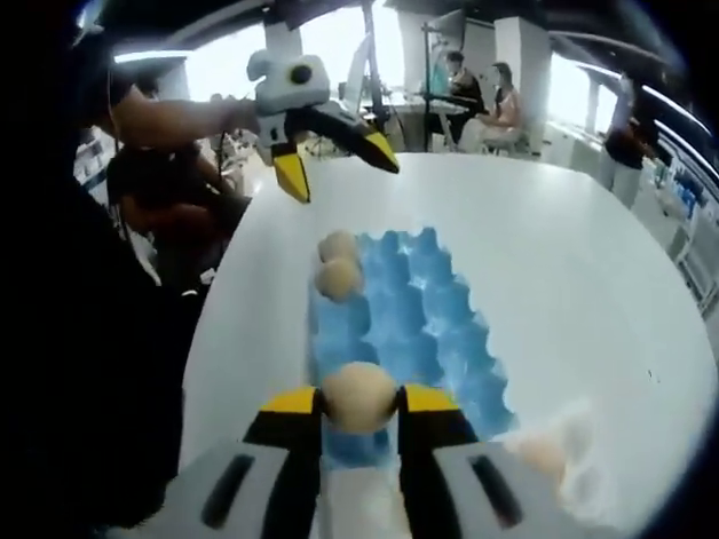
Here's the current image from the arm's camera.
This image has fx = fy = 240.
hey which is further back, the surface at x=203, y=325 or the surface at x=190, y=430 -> The surface at x=203, y=325
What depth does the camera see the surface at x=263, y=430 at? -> 64 mm
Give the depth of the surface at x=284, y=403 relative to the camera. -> 86 mm
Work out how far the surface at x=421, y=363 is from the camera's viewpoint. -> 169 mm
